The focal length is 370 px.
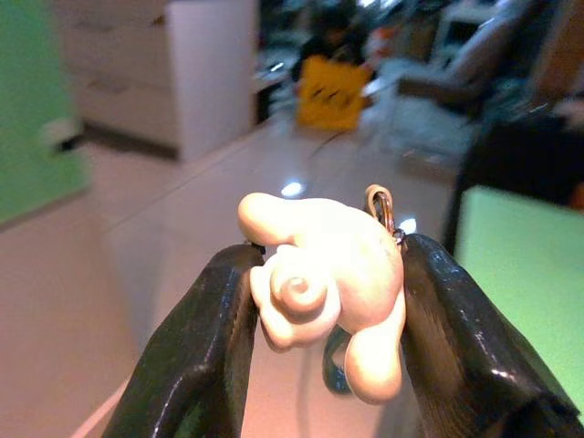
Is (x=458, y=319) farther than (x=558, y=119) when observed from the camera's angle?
No

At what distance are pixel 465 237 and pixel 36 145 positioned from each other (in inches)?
21.18

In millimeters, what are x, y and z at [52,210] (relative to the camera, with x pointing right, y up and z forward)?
(-308, 11, 471)

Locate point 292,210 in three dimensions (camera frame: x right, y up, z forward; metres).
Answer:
(-0.001, 0.002, 0.094)

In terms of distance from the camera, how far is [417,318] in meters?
0.076

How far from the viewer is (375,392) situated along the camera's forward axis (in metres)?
0.076

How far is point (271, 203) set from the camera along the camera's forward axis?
9.8 centimetres

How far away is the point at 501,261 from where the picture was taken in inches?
17.97

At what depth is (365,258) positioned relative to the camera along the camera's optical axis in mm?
82

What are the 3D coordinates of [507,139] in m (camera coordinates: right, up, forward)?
(0.511, 0.191, 0.890)

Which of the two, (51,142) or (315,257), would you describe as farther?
(51,142)

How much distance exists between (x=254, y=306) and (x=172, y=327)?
2.0 cm

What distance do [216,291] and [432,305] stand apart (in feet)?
0.136

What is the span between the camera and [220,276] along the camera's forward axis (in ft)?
0.249

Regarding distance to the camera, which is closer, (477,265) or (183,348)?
(183,348)

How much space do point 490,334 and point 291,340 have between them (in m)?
0.038

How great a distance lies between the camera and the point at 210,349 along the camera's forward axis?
0.060m

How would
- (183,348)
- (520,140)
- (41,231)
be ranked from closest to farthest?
(183,348) < (41,231) < (520,140)

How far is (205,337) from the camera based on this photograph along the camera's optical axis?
0.202 ft

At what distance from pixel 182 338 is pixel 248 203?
4.5 cm

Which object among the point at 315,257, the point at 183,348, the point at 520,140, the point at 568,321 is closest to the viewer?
the point at 183,348

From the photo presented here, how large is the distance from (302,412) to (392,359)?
0.849 meters

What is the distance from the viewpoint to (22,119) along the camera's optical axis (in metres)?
0.399
